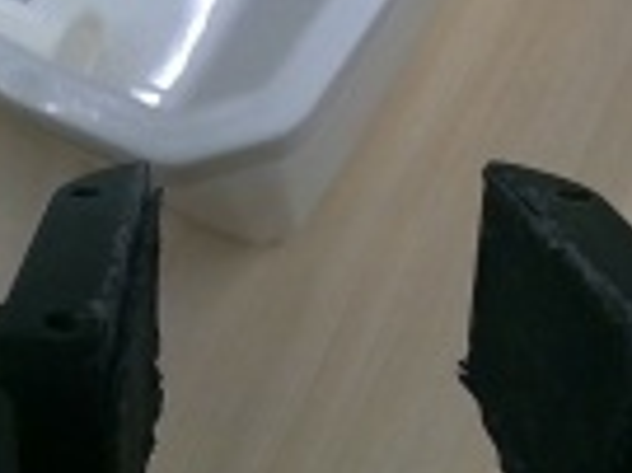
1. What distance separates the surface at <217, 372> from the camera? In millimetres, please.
260
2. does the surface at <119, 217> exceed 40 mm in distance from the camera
yes
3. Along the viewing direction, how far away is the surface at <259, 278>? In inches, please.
10.4
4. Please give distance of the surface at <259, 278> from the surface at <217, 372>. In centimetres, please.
2.6
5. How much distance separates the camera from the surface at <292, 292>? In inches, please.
10.3
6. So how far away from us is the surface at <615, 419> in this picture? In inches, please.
3.0
